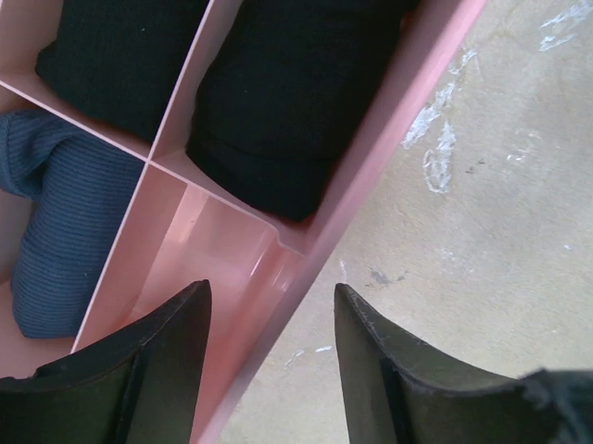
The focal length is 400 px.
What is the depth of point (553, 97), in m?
0.17
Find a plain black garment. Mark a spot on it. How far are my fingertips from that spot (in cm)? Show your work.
Where the fingertips would meet: pixel (271, 289), depth: about 14.8 cm
Plain black garment: pixel (110, 65), depth: about 12.8 cm
Forward = object depth - fingertip depth = 12.8 - 14.8 = -2.0 cm
Right of the fingertips: about -5.1 cm
Down from the fingertips: about -7.5 cm
Total distance = sqrt(forward^2 + right^2 + down^2) = sqrt((-2.0)^2 + (-5.1)^2 + (-7.5)^2) = 9.3 cm
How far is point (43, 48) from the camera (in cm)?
14.0
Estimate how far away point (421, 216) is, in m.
0.20
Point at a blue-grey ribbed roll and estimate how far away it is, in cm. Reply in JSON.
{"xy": [56, 166], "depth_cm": 15.2}
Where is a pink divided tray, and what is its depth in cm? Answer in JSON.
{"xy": [195, 236], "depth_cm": 21.1}
